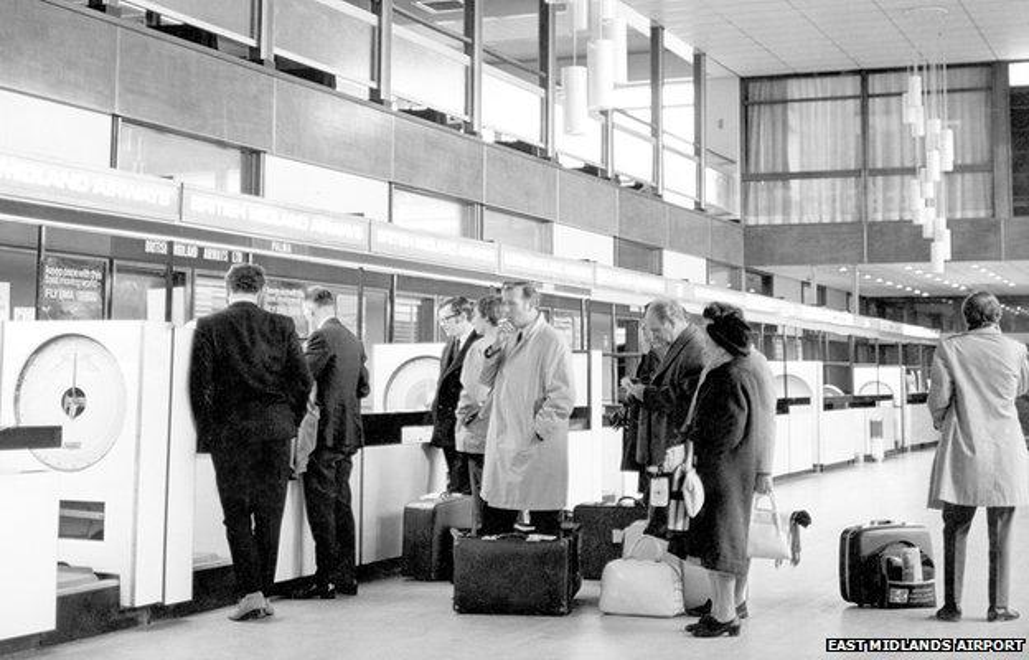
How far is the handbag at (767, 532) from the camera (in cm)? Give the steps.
Edges: (771, 494), (767, 560)
True size ≈ 30.4 cm
Size in the image = √((771 - 767)² + (560 - 494)²) = 66 px
Focal length ≈ 1310 px
Depth = focal length · true size / size in the image = 1310 · 30.4 / 66 = 603.4 cm
